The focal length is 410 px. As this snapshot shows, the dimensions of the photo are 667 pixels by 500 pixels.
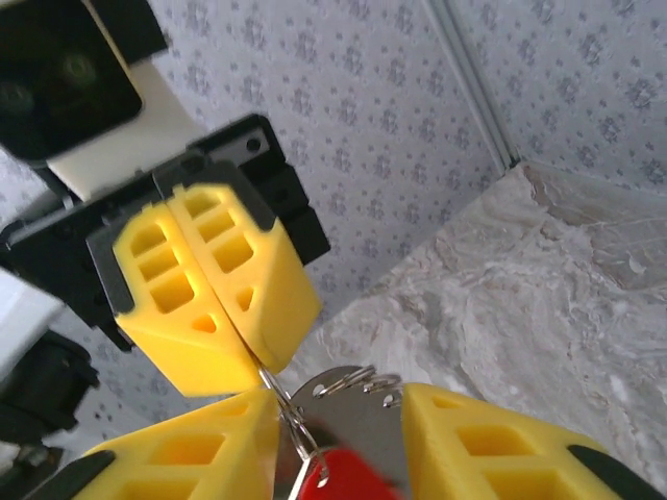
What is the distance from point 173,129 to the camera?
14.7cm

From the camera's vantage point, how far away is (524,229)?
0.700 meters

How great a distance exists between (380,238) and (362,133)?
0.225 metres

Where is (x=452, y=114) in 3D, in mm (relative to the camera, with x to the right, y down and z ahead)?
(236, -273, 810)

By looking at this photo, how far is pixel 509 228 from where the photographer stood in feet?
2.372

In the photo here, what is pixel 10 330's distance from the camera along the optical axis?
30.4 centimetres

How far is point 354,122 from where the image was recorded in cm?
75.3

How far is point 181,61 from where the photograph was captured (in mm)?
626

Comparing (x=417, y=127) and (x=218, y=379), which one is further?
(x=417, y=127)

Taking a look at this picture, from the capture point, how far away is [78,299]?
0.487 ft

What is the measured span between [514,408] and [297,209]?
0.458 metres

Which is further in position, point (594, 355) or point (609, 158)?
point (609, 158)

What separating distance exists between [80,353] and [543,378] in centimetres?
53.8

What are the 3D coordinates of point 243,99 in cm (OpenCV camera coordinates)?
(-15.2, -25.2, 67.6)

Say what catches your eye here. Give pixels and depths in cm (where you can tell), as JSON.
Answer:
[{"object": "keyring", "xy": [349, 382]}, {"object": "keys", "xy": [336, 474], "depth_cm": 10.0}, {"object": "swirly grey counter", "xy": [542, 302], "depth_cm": 58.4}, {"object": "flowery wall", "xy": [365, 104], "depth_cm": 74.6}]

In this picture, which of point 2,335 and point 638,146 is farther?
point 638,146

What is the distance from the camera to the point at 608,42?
1.674ft

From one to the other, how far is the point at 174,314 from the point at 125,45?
0.280ft
